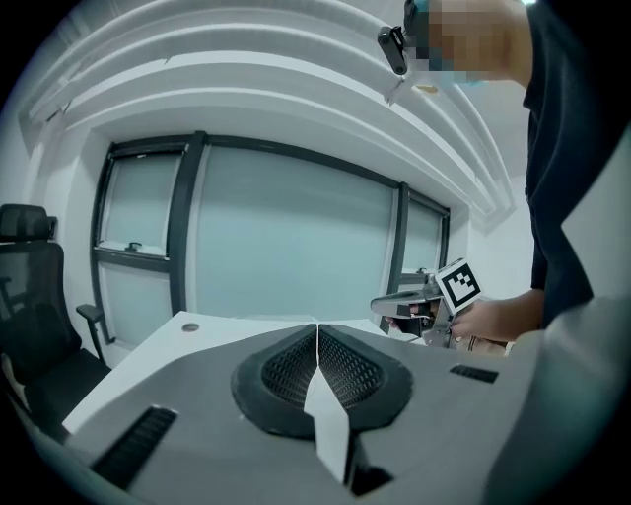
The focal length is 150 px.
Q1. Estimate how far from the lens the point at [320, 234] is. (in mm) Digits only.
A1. 1125

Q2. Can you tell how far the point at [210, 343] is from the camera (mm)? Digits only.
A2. 393

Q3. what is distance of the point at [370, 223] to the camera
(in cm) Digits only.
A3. 125.0

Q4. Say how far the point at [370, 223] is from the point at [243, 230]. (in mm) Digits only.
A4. 1022

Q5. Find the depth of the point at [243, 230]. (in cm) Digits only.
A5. 95.4

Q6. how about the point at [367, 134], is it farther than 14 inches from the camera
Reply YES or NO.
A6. YES.

